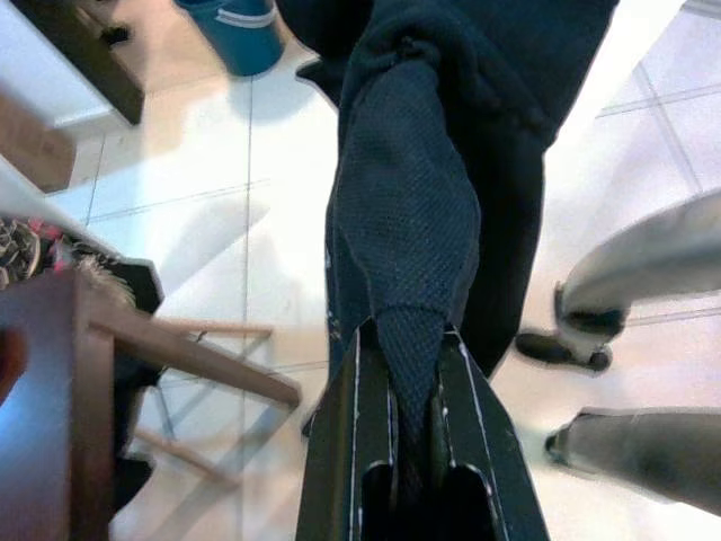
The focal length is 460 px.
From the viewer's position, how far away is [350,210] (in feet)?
0.358

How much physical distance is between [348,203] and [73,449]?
42.2 centimetres

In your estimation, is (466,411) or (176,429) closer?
(466,411)

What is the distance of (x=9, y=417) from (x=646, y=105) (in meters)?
1.431

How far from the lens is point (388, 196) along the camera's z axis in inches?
3.98

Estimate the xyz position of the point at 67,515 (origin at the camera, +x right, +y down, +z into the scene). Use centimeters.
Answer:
(-24.4, 20.3, 37.4)

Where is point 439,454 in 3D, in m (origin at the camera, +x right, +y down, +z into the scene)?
(0.011, 0.027, 0.067)

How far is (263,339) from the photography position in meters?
1.103

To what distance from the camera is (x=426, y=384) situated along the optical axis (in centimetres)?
7.5

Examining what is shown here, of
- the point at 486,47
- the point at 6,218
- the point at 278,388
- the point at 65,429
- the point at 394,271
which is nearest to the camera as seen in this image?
the point at 394,271

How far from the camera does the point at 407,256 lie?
3.53 inches

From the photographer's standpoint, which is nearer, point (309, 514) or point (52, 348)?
point (309, 514)

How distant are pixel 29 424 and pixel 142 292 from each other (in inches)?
12.85

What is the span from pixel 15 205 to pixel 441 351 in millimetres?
814

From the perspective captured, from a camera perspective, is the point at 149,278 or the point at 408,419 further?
the point at 149,278

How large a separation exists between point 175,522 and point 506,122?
1.117 metres

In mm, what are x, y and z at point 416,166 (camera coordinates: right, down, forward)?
(12, -24, 104)

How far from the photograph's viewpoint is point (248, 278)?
1.171 meters

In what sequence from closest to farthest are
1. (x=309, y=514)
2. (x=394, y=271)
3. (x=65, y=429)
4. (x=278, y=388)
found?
(x=309, y=514)
(x=394, y=271)
(x=65, y=429)
(x=278, y=388)

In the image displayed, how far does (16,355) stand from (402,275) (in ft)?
1.671

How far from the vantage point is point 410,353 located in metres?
0.077

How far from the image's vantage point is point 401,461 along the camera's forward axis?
0.071 metres

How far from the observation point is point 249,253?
3.936 ft
